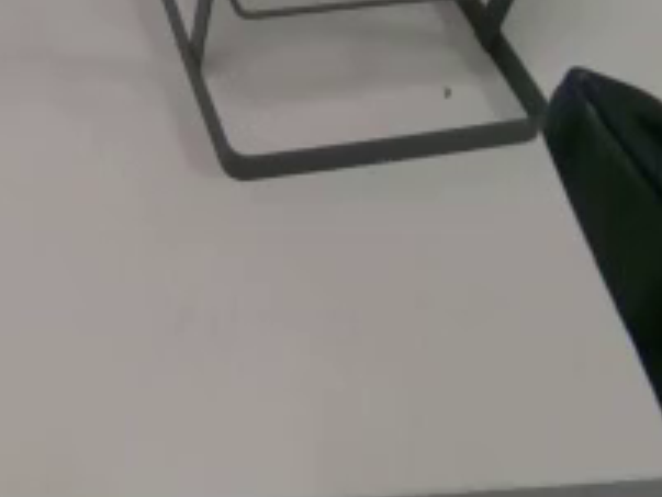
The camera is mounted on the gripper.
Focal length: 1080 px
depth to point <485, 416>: 31.9cm.
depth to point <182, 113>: 37.0cm.
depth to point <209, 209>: 34.6cm.
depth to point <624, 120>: 12.2cm.
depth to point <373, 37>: 40.9cm.
